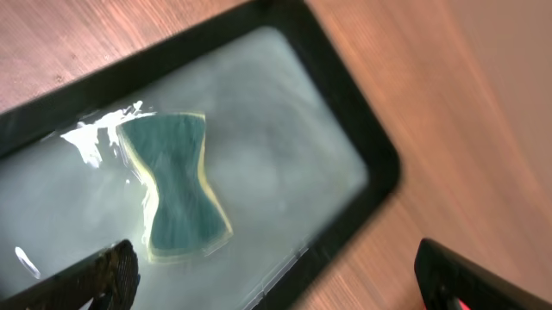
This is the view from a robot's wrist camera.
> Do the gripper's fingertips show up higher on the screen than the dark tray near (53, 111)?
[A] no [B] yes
A
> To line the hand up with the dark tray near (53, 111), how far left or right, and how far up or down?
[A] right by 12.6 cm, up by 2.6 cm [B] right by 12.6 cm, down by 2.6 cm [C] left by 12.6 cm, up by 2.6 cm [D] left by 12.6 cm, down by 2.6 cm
C
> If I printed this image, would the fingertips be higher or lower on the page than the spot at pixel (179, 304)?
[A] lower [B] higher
B
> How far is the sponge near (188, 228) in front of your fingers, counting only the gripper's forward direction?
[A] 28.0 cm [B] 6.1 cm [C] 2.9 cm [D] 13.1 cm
B
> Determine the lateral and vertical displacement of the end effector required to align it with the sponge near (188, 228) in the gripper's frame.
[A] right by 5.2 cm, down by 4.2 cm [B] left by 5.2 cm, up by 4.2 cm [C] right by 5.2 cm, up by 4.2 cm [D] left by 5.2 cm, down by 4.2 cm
D
